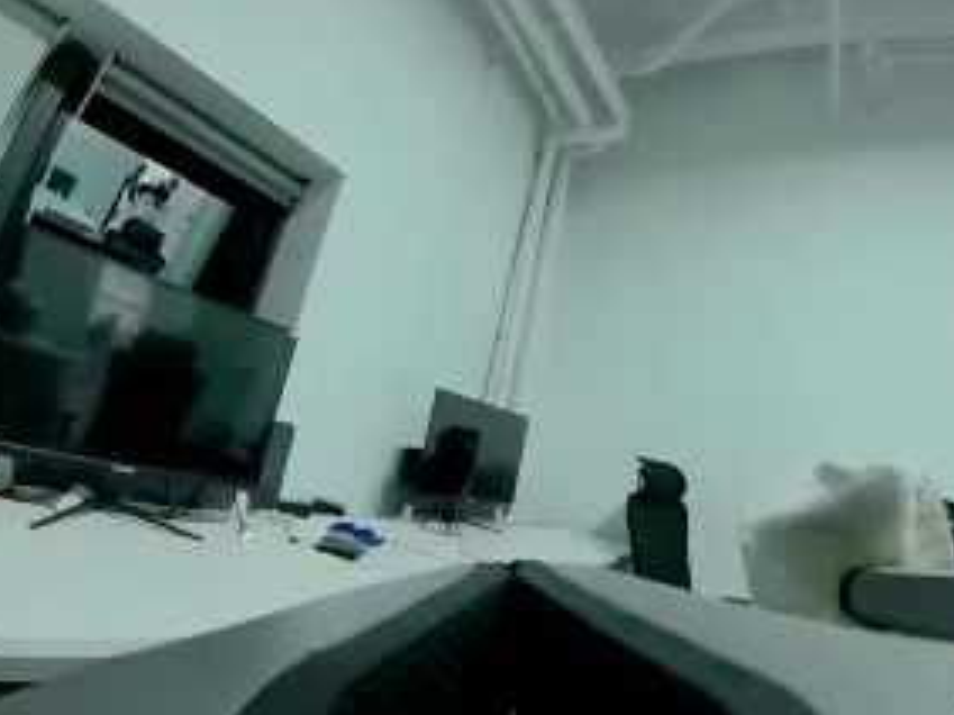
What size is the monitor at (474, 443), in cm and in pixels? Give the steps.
Real span ≈ 33.1 cm
Edges: (461, 499), (484, 407)
Span in the image = √((484 - 461)² + (499 - 407)²) = 95 px
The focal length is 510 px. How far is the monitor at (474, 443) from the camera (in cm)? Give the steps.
Depth = focal length · real span / span in the image = 510 · 33.1 / 95 = 177.7 cm
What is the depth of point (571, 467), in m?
2.317
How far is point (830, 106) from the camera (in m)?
2.117
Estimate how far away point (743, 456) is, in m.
2.008
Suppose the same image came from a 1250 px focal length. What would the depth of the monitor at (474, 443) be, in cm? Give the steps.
Depth = focal length · real span / span in the image = 1250 · 33.1 / 95 = 435.5 cm
